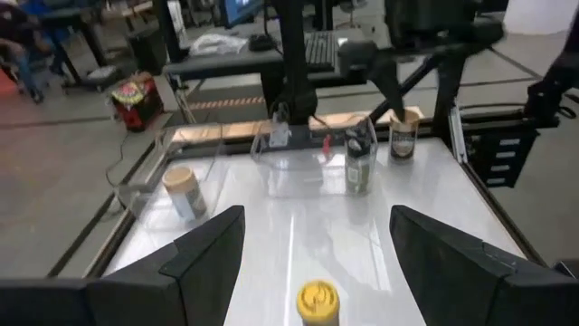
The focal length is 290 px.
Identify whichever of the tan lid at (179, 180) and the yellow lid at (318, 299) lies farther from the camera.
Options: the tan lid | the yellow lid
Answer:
the tan lid
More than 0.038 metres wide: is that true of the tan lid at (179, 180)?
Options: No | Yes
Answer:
Yes
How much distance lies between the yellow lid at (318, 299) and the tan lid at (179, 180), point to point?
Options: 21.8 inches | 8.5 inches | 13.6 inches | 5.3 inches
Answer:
13.6 inches
